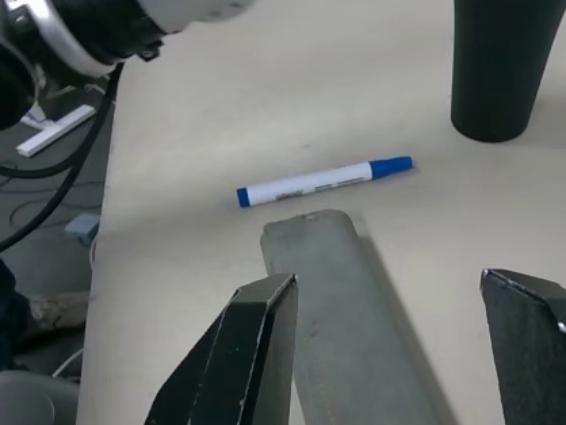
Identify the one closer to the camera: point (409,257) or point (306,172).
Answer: point (409,257)
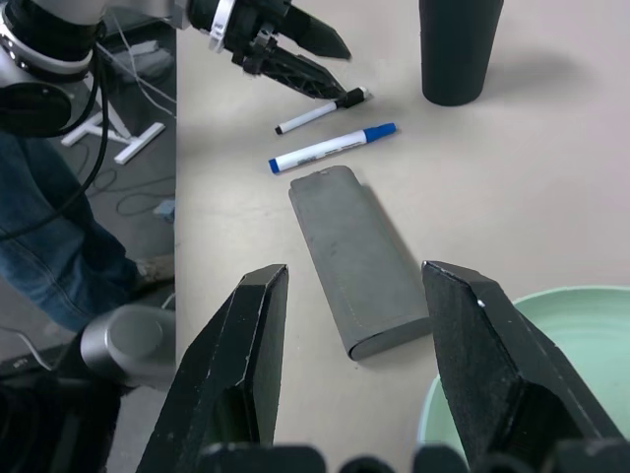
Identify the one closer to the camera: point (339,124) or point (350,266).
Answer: point (350,266)
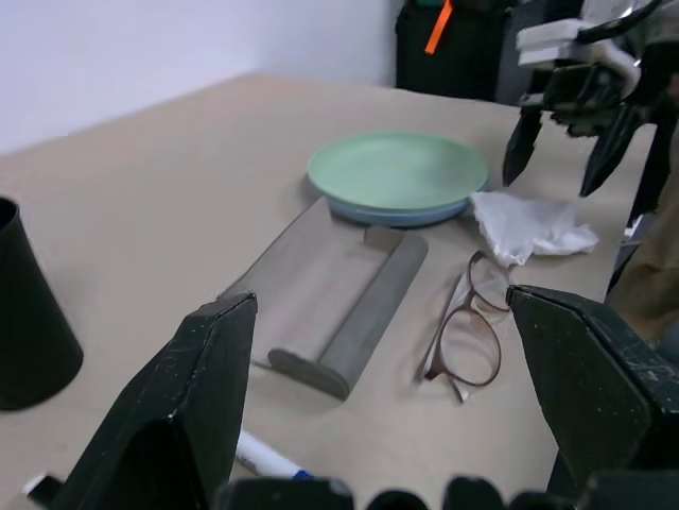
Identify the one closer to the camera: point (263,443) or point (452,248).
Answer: point (263,443)
